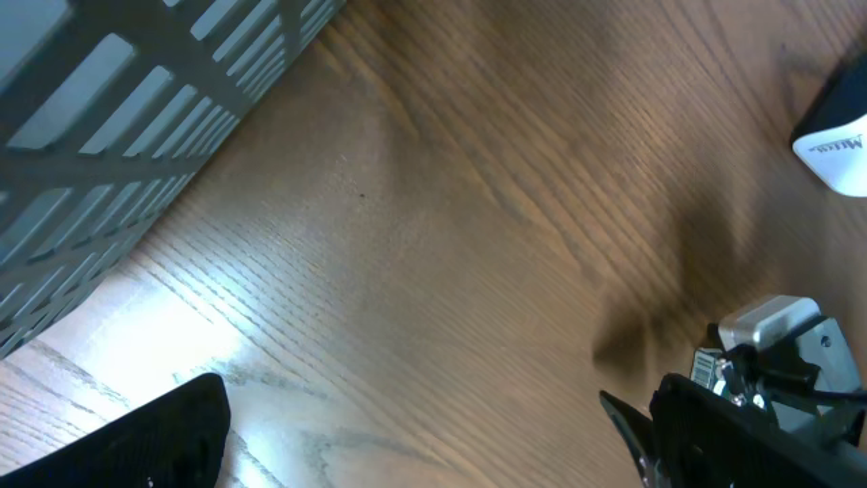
From the end effector fingertips to the grey slatted basket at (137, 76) it is eleven centimetres.
